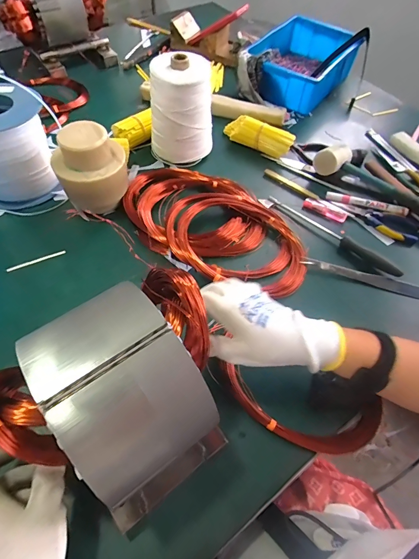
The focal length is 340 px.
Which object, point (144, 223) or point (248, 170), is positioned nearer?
point (144, 223)

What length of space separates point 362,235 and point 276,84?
1.423 feet

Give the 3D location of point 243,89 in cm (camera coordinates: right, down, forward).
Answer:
(7.9, -44.0, 77.8)

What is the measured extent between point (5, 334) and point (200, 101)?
47.8cm

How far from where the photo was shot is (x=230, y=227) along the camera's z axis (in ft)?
1.921

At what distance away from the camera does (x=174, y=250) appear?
0.516m

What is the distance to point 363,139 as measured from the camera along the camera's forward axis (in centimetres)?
76.8

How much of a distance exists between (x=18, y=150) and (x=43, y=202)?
0.290 feet

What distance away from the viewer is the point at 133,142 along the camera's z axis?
671 mm

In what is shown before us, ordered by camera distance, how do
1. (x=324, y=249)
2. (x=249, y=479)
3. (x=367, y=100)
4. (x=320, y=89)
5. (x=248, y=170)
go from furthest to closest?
(x=367, y=100) > (x=320, y=89) > (x=248, y=170) > (x=324, y=249) > (x=249, y=479)

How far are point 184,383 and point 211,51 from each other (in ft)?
3.128

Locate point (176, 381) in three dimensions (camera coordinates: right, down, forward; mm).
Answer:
(-24, 74, 243)

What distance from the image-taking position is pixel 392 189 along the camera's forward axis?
61.7 cm

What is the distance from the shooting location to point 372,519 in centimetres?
45.9

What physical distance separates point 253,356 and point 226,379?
10.4 cm

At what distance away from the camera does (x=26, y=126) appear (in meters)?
0.536

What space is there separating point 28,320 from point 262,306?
32.8 centimetres

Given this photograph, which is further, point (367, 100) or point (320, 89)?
point (367, 100)

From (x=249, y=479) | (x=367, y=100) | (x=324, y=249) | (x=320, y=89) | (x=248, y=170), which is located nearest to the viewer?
(x=249, y=479)

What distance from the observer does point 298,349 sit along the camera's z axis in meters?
0.329

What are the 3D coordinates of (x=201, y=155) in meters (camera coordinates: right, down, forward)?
(-0.016, -0.241, 0.652)

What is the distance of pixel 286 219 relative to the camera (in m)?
0.580
